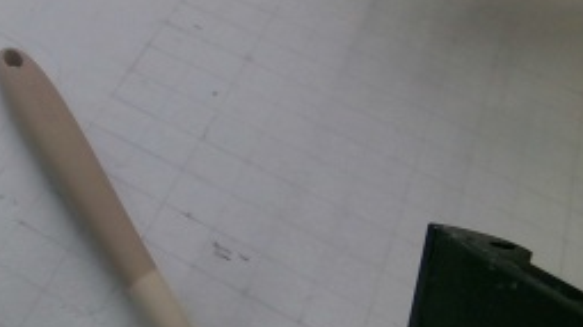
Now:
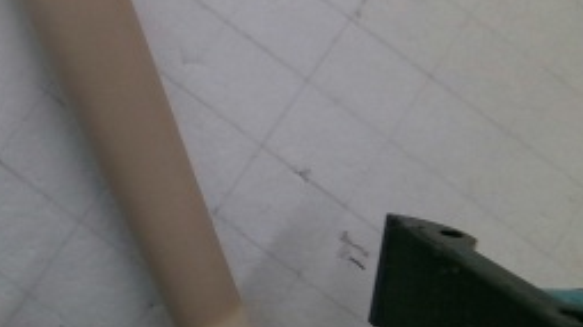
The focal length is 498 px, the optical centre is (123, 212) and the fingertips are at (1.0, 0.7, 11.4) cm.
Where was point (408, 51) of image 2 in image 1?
[233, 151]
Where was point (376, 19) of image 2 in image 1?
[214, 138]
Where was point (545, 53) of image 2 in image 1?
[304, 146]
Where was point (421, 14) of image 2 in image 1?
[237, 134]
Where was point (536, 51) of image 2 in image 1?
[299, 146]
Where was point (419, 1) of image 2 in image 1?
[234, 128]
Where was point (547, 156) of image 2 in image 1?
[317, 194]
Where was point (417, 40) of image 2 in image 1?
[237, 145]
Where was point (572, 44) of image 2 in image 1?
[317, 141]
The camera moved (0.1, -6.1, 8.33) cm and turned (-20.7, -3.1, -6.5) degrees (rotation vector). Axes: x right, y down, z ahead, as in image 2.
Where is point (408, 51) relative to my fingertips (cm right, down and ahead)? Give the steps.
Same point in image 1: (233, 151)
Lens distortion: small
Without the rotation = (233, 151) rotated by (20.7, 3.1, 6.5) degrees = (295, -34)
Disparity in x = 295 - 408 = -113 px
Pixels from centre = 295 - 123 = 172 px
Depth = (focal length * move right - pixels from centre * move ahead) / disparity = (498 * 0.1 - 172 * 8.33) / (-113) = (49.8 - 1432.76) / (-113) = -1382.96 / (-113) = 12.2 cm
Right of the camera = (x - centre x) * depth / focal length = (408 - 123) * 12.2 / 498 = 7.0 cm
Down from the camera = (y - centre y) * depth / focal length = (51 - 212) * 12.2 / 498 = -3.9 cm
Offset = (right, down, depth) - fingertips = (7.0, -3.9, 12.2) - (1.0, 0.7, 11.4) = (6.0, -4.6, 0.8) cm
Would the fingertips close on that exact spot? no
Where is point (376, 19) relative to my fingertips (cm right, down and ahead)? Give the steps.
Same point in image 1: (214, 138)
Lens distortion: small
Without the rotation = (214, 138) rotated by (20.7, 3.1, 6.5) degrees = (276, -53)
Disparity in x = 276 - 376 = -100 px
Pixels from centre = 276 - 123 = 153 px
Depth = (focal length * move right - pixels from centre * move ahead) / disparity = (498 * 0.1 - 153 * 8.33) / (-100) = (49.8 - 1274.49) / (-100) = -1224.69 / (-100) = 12.2 cm
Right of the camera = (x - centre x) * depth / focal length = (376 - 123) * 12.2 / 498 = 6.2 cm
Down from the camera = (y - centre y) * depth / focal length = (19 - 212) * 12.2 / 498 = -4.7 cm
Offset = (right, down, depth) - fingertips = (6.2, -4.7, 12.2) - (1.0, 0.7, 11.4) = (5.2, -5.4, 0.8) cm
Would the fingertips close on that exact spot? no
